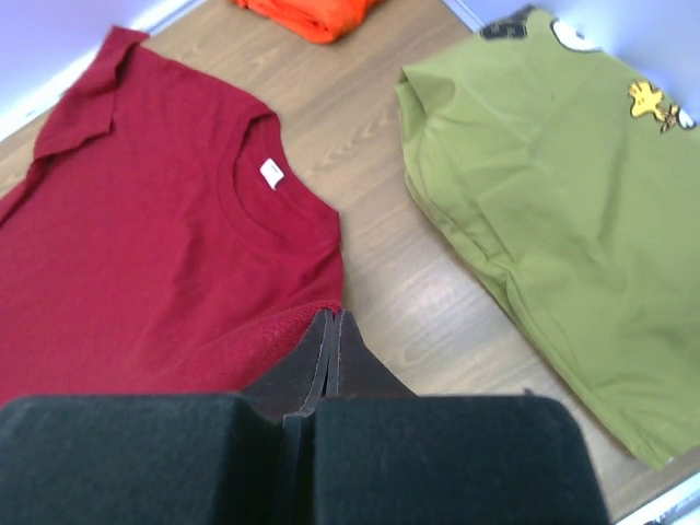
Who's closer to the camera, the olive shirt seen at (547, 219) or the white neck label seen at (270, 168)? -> The olive shirt.
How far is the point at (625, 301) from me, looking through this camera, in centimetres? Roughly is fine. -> The depth is 34 centimeters.
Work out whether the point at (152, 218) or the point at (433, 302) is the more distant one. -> The point at (152, 218), by depth.
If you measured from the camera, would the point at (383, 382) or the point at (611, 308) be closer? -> The point at (383, 382), by the look of it.
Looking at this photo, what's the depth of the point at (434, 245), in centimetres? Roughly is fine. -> Depth: 41 centimeters.
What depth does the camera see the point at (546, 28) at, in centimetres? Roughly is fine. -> Its depth is about 37 centimeters.
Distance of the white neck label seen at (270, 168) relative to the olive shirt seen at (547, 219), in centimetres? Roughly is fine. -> Around 28 centimeters.
